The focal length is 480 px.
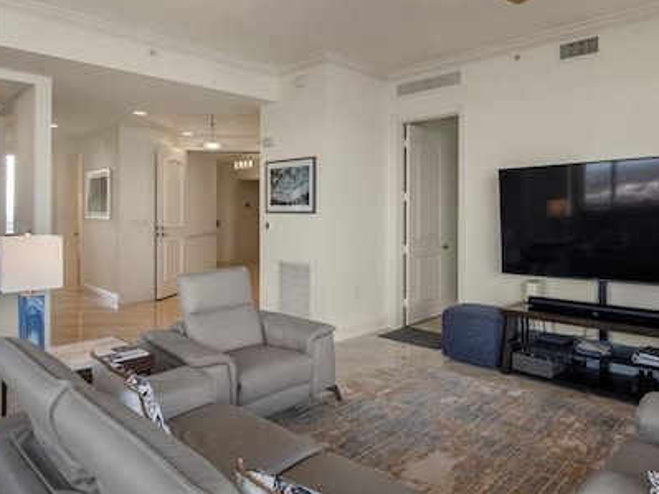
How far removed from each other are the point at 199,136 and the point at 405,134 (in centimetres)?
421

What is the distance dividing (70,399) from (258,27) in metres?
3.60

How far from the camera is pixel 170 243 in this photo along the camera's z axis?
8.09 meters

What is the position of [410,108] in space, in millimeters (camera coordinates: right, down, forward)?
(928, -1570, 5197)

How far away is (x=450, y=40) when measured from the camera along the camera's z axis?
4.24 metres

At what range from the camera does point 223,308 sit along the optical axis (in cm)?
349

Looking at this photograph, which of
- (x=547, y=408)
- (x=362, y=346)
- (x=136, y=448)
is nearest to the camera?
(x=136, y=448)

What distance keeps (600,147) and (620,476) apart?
307 centimetres

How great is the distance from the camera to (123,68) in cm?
434

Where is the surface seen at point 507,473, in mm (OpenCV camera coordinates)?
(931, 1165, 2424)

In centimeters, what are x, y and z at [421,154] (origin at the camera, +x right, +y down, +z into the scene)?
(115, -113, 563)

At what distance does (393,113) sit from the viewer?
536 cm

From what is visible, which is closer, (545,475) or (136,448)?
(136,448)

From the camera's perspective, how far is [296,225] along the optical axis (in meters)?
5.27

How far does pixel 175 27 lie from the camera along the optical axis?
4191mm

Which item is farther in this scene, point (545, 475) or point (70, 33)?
point (70, 33)

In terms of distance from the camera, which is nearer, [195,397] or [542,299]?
[195,397]

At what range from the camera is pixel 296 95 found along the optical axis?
518cm

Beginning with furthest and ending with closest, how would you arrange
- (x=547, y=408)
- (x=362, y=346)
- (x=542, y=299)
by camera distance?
(x=362, y=346)
(x=542, y=299)
(x=547, y=408)

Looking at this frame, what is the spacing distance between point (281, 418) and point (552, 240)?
2508 mm

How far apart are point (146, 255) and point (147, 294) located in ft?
1.93

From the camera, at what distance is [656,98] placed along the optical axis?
3.34m

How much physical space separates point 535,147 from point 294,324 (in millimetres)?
2667
